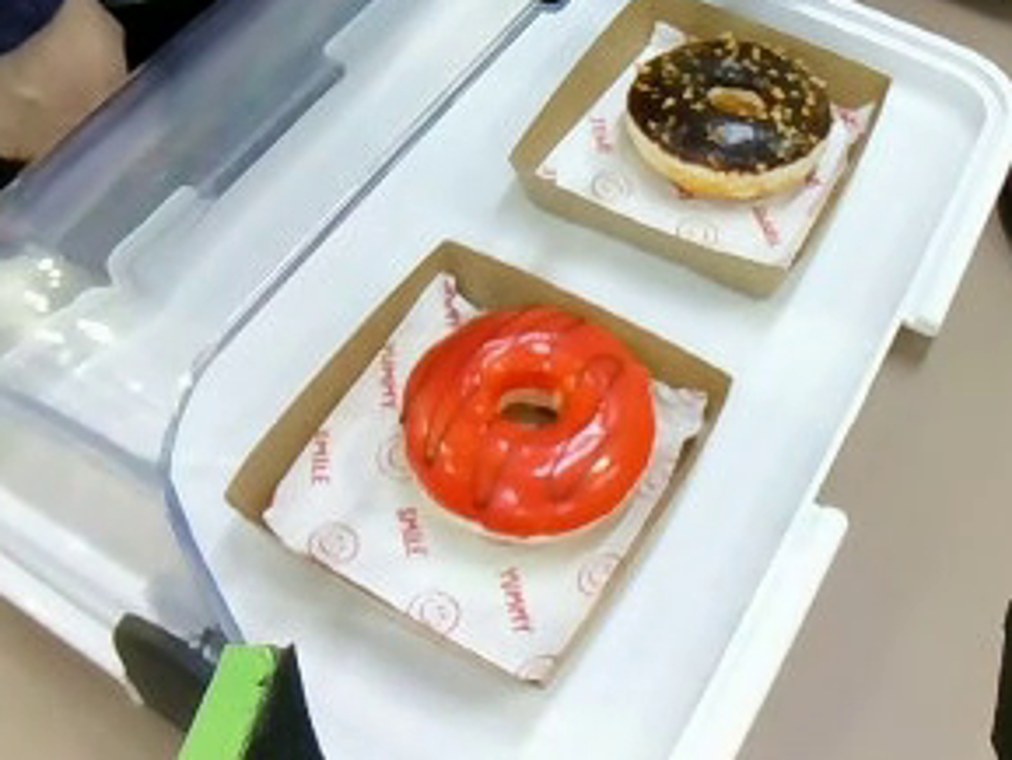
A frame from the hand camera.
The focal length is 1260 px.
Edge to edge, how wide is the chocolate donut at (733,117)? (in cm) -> About 9 cm, judging by the image.
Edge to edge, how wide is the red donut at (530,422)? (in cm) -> About 9 cm, judging by the image.
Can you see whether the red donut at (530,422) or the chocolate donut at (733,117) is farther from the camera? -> The chocolate donut is further away.
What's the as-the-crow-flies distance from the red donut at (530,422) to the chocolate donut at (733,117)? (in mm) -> About 187 mm apart.
